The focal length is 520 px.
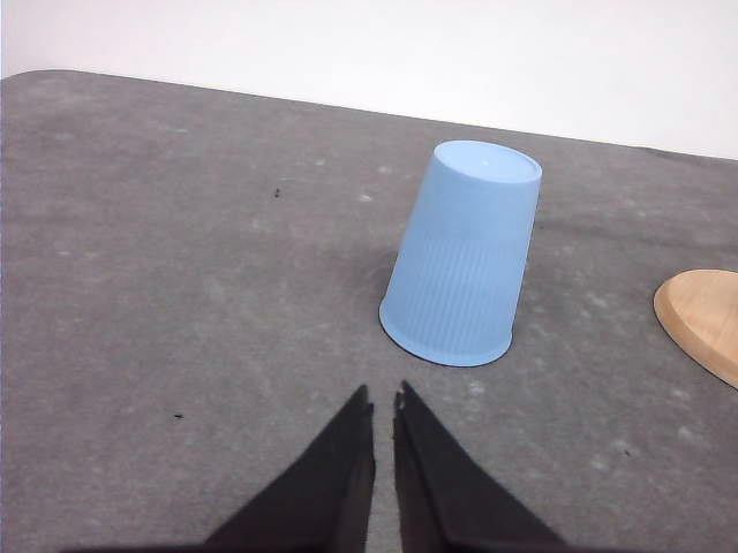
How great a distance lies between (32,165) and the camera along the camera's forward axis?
43.7 cm

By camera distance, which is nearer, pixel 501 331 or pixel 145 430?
pixel 145 430

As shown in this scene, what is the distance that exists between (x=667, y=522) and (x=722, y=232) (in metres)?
0.385

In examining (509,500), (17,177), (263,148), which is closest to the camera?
(509,500)

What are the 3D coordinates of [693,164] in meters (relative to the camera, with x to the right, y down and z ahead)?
(0.411, -0.148, 0.700)

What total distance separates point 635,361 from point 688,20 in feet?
1.713

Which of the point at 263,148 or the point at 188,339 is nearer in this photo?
the point at 188,339

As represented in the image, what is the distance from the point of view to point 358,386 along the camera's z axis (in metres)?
0.278

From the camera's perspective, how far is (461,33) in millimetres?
648

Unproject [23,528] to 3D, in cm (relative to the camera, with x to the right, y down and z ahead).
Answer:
(-13.4, 9.4, 19.3)

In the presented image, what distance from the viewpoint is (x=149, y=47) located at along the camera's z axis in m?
0.655

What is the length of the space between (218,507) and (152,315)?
0.438ft

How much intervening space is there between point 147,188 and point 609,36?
0.566m

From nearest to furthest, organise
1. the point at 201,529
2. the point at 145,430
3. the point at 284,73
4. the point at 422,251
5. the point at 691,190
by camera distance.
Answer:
the point at 201,529, the point at 145,430, the point at 422,251, the point at 691,190, the point at 284,73

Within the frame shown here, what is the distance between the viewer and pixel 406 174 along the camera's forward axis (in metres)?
0.537

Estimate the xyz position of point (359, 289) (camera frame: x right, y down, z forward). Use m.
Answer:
(-0.017, 0.010, 0.353)

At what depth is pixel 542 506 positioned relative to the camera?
0.767 ft

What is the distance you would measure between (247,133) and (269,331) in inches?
13.16

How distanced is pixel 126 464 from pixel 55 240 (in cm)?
19.9

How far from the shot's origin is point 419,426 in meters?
0.102

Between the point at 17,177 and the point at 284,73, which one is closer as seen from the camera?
the point at 17,177

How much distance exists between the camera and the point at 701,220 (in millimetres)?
541

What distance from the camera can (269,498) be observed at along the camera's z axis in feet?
0.257
